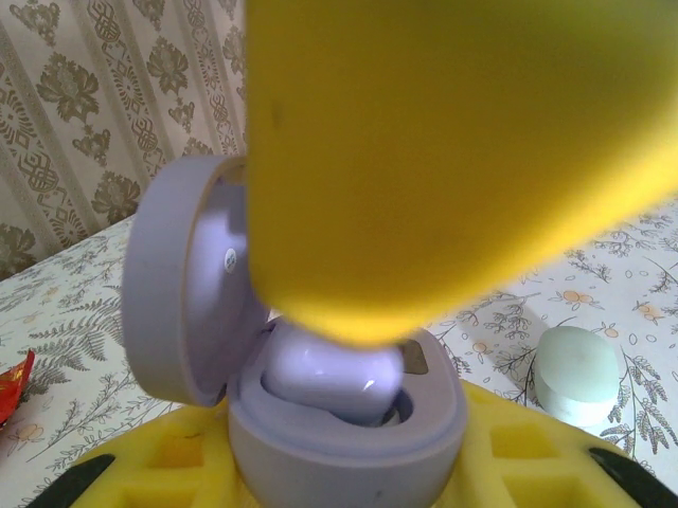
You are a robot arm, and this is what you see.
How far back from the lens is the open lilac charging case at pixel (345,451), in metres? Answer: The camera is 0.051 m from the open lilac charging case at pixel (345,451).
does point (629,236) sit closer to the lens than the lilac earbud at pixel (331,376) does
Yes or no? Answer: no
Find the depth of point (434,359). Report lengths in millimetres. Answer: Point (434,359) sits about 76 mm away.
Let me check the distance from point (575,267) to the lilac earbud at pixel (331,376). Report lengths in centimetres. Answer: Somewhere around 34.6 cm.
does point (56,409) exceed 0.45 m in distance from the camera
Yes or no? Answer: no
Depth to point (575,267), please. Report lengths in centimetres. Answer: Close to 34.3 cm.
